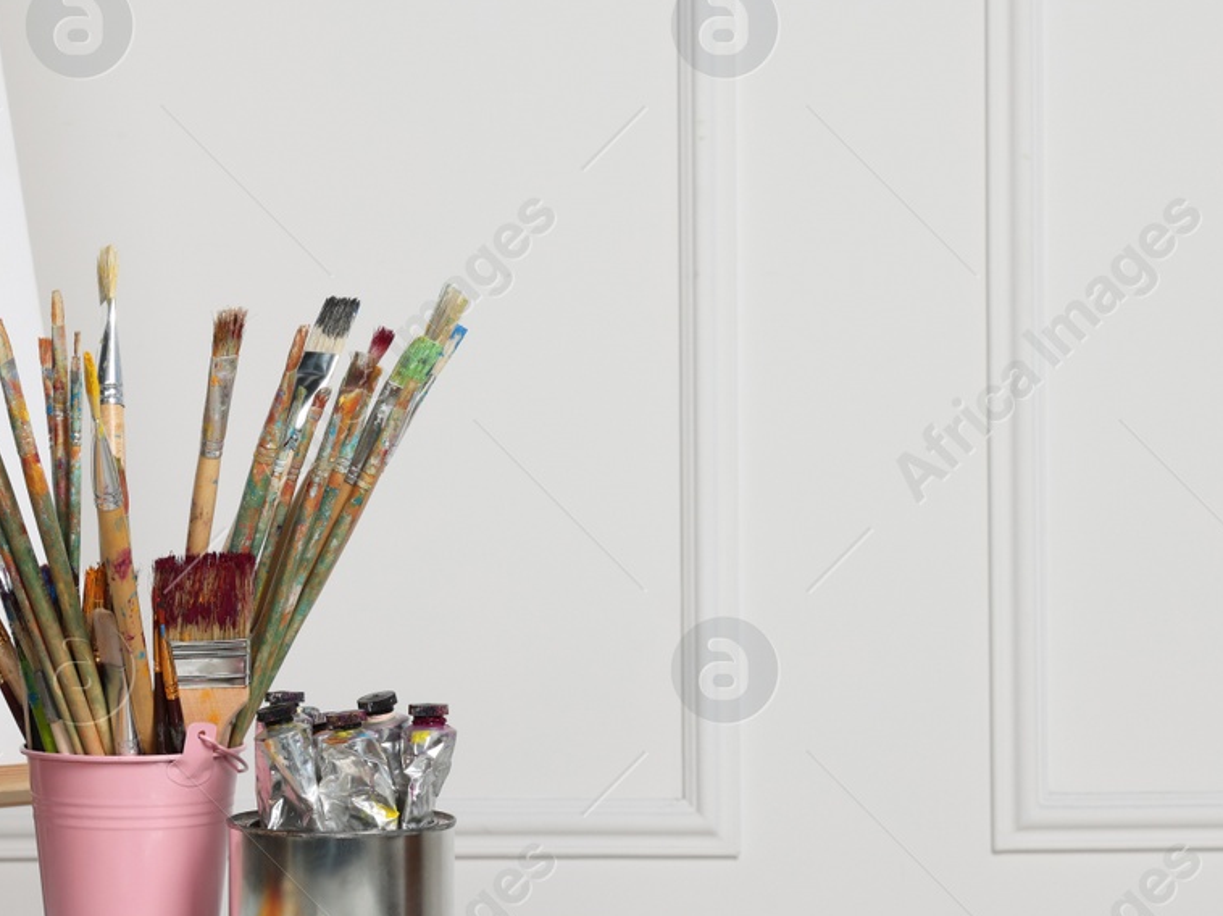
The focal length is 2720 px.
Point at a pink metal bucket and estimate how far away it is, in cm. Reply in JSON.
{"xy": [133, 860], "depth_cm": 126.4}
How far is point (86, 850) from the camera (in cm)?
126.8
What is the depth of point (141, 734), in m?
1.28
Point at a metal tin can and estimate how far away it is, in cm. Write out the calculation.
Pixel: (342, 899)
Edge pixels: (234, 907), (454, 894)
Size in pixels = sqrt((454 - 234)^2 + (907 - 894)^2) = 220 px
Physical size ≈ 9.8 cm
Depth = focal length * physical size / size in pixels = 2720 * 9.8 / 220 = 121.2 cm
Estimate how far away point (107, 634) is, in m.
1.29
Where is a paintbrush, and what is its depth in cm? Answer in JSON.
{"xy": [15, 524], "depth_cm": 129.5}
